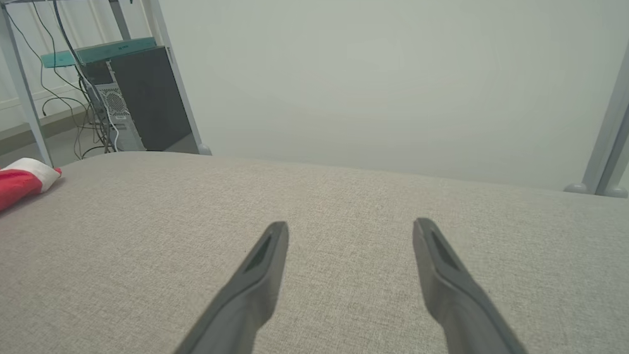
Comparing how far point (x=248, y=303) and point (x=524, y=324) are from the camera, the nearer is point (x=248, y=303).
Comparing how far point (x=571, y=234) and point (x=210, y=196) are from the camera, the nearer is point (x=571, y=234).
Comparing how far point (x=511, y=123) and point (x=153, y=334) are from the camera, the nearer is point (x=153, y=334).
